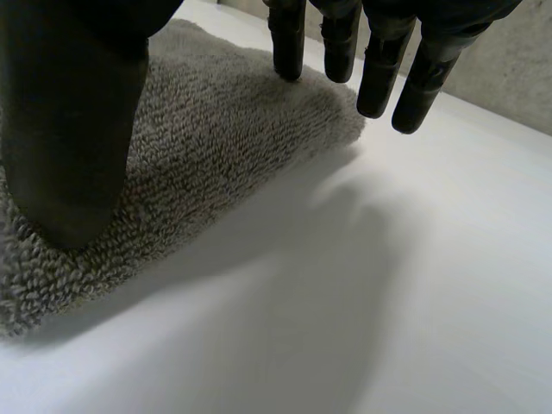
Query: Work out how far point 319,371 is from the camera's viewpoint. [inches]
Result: Looks like 8.1 inches.
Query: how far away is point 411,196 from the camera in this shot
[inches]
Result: Its depth is about 13.3 inches.
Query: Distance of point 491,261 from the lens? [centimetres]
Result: It's 29.1 centimetres away.
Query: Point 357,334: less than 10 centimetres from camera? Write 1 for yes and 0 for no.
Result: 0
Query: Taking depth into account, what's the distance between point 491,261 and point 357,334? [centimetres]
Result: 15.2 centimetres
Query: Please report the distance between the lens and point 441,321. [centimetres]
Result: It's about 24.2 centimetres away.
